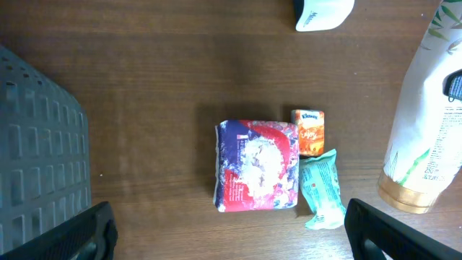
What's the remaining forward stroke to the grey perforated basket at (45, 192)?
Along where the gripper points, the separation between its tips and the grey perforated basket is 4.4 inches.
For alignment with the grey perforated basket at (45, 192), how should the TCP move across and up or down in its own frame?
The alignment correction needed for the grey perforated basket at (45, 192) in gripper coordinates is 7.4 inches left and 3.4 inches down.
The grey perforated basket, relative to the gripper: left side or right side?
To grasp the grey perforated basket, the jaws have to slide left.
